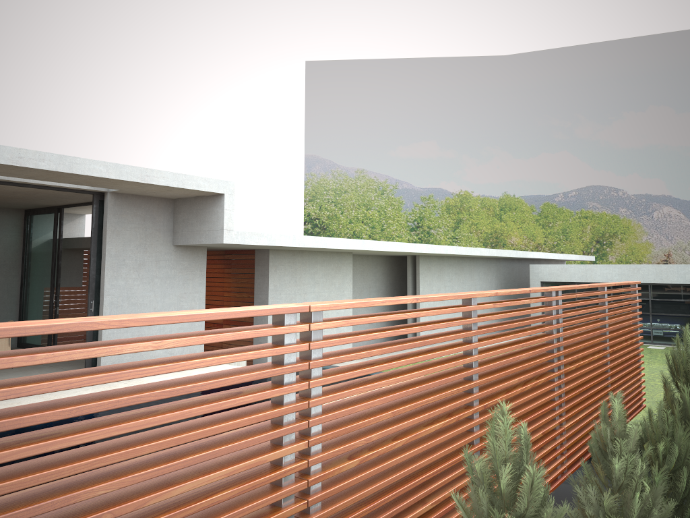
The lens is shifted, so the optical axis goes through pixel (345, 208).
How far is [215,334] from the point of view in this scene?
2.29 metres

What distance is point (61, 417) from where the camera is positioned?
5.87ft

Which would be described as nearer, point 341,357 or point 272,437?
point 272,437

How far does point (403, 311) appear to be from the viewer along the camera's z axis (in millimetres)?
3564

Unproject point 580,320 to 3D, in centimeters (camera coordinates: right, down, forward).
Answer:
(241, 113, 608)

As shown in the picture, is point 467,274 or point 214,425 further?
point 467,274

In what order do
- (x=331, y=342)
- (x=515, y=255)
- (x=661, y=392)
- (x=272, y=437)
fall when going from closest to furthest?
(x=272, y=437)
(x=331, y=342)
(x=661, y=392)
(x=515, y=255)

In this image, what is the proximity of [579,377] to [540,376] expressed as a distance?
1200 mm

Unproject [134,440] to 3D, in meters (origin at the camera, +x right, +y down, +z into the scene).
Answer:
(-0.73, 0.80, 2.07)

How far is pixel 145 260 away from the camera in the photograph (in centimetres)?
1131

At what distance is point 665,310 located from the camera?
20.6 metres

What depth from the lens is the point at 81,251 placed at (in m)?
15.3

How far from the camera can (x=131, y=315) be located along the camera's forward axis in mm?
2070

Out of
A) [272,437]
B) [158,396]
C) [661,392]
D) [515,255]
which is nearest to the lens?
[158,396]

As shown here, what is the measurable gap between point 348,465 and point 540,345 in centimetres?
301

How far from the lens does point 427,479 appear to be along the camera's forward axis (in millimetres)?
3477

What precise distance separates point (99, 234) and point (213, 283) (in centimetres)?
506

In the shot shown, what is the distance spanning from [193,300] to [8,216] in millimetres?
5401

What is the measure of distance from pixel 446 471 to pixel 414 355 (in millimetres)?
878

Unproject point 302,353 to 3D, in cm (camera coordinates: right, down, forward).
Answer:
(-20, 68, 281)

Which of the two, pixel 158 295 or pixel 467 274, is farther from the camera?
pixel 467 274

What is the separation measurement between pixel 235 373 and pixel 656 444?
14.8ft

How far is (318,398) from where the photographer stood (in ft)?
9.01
